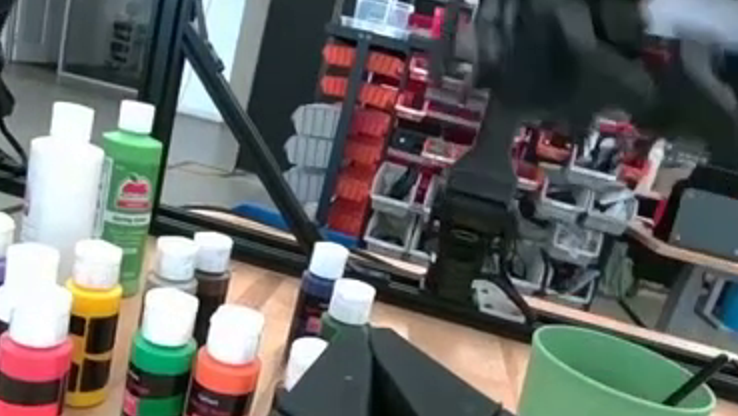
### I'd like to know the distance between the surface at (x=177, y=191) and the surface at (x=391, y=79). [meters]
1.60

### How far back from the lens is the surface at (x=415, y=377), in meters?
0.09

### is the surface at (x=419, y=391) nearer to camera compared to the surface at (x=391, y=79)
Yep

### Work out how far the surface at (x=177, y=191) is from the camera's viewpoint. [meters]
3.27

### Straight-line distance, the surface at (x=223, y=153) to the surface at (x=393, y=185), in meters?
1.87

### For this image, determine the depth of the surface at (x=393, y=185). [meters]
2.08

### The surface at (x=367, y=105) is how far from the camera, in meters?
2.17

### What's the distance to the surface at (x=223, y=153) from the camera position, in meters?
3.70

